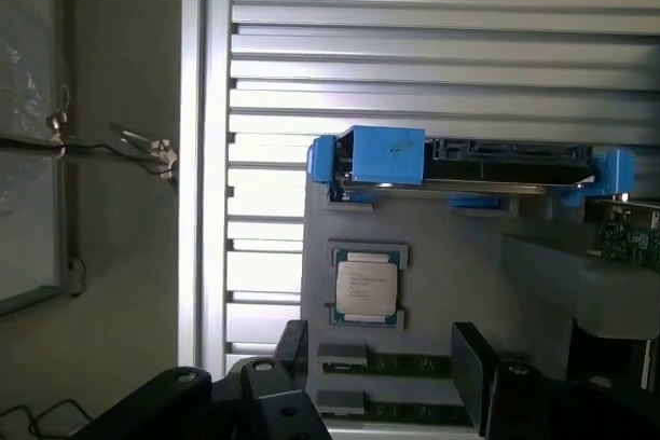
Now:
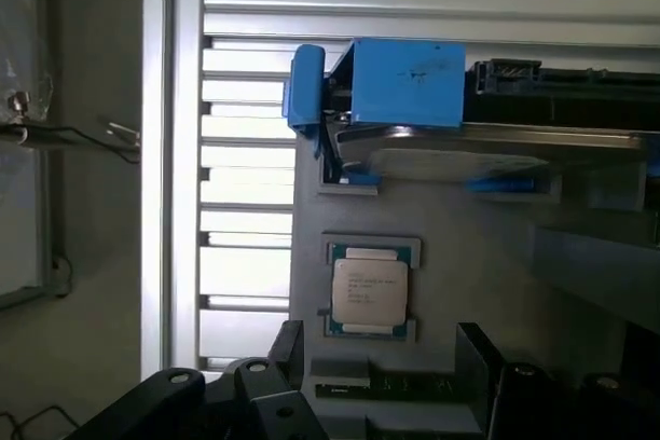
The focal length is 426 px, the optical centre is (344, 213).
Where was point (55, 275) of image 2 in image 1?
[71, 275]
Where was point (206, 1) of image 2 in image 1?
[233, 50]
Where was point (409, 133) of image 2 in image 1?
[389, 185]
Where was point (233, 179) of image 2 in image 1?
[255, 196]
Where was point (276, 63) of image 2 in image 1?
[291, 100]
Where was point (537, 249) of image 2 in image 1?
[503, 254]
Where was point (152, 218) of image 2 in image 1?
[188, 228]
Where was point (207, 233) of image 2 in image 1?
[232, 240]
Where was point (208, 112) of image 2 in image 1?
[233, 141]
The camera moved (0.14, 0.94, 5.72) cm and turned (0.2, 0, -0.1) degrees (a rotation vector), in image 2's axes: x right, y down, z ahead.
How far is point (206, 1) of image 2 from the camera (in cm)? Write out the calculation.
In image 1: (233, 50)
Lens distortion: small
Without the rotation = (233, 50) rotated by (-0.2, 0, 0.1) degrees = (233, 52)
Disparity in y = 52 - 1 = 51 px
Pixels from centre = 52 - 213 = -161 px
Depth = (focal length * move down - pixels from centre * move ahead) / disparity = (426 * 0.94 - (-161) * 5.72) / 51 = (400.44 - (-920.92)) / 51 = 1321.36 / 51 = 25.9 cm
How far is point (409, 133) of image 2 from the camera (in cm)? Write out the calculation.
In image 1: (389, 185)
Lens distortion: small
Without the rotation = (389, 185) rotated by (-0.2, 0, 0.1) degrees = (389, 187)
Disparity in y = 187 - 133 = 54 px
Pixels from centre = 187 - 213 = -26 px
Depth = (focal length * move down - pixels from centre * move ahead) / disparity = (426 * 0.94 - (-26) * 5.72) / 54 = (400.44 - (-148.72)) / 54 = 549.16 / 54 = 10.2 cm
